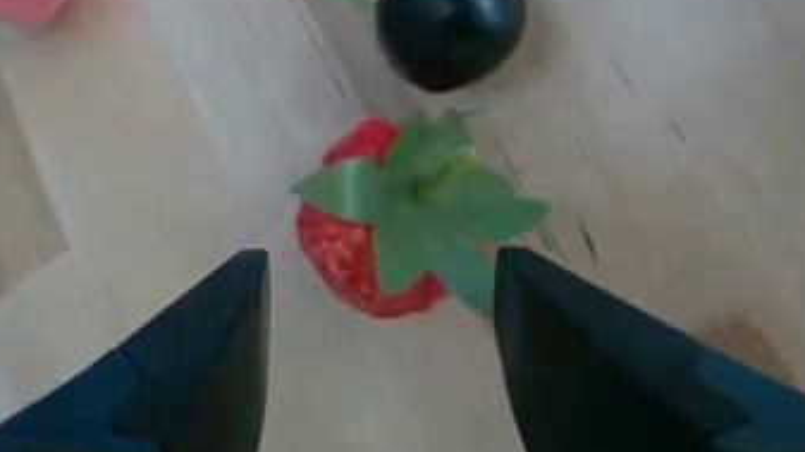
After applying np.flipud to the image, which would appear lower, the red strawberry at pixel (381, 247) or the dark berry at pixel (447, 13)?
=> the dark berry
When a scanner sweeps this picture from top to bottom, does it reach the dark berry at pixel (447, 13) earlier than the red strawberry at pixel (381, 247)?
=> yes
